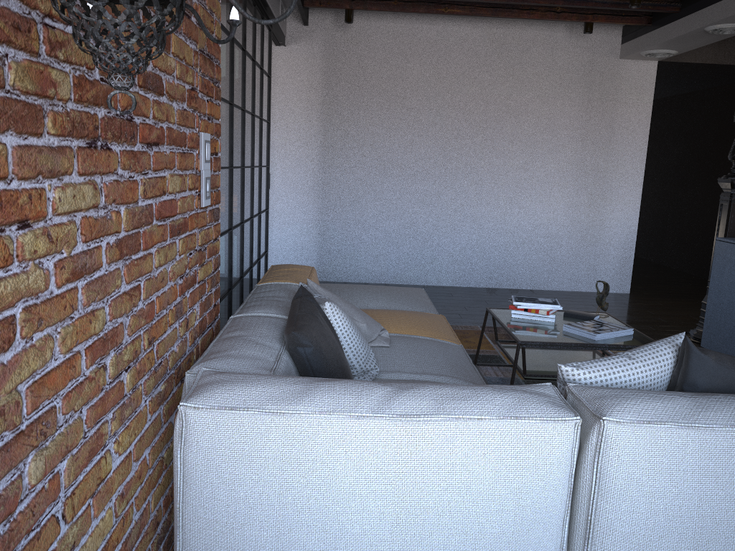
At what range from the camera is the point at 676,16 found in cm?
534

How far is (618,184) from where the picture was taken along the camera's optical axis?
21.9 feet

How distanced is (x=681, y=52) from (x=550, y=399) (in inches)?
217

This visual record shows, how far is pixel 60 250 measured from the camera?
1163mm

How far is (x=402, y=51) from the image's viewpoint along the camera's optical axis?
6.39 m

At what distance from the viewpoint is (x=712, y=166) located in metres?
8.08

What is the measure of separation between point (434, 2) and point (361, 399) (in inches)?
195

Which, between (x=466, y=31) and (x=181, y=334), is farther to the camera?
(x=466, y=31)

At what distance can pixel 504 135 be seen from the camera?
6.57 meters

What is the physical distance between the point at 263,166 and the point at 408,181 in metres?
1.94

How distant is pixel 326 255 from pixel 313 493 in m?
5.24

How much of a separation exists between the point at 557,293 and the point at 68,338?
20.0ft

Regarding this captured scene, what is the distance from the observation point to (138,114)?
5.09 ft

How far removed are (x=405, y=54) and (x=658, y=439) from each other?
18.0ft

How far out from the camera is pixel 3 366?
0.98 metres

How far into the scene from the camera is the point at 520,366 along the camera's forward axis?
3.49m

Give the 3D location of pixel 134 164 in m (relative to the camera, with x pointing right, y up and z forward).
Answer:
(-0.56, 0.28, 1.54)

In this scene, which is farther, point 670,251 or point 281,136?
point 670,251

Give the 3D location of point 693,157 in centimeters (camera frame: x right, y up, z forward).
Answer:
(437, 164, 853)

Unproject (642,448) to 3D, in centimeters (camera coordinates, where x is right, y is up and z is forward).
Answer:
(70, -43, 161)

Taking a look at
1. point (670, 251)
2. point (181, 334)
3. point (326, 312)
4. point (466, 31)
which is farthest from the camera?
point (670, 251)

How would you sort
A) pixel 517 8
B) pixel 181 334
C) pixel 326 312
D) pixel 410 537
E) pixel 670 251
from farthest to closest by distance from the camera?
pixel 670 251 → pixel 517 8 → pixel 326 312 → pixel 181 334 → pixel 410 537

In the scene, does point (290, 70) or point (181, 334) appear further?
point (290, 70)
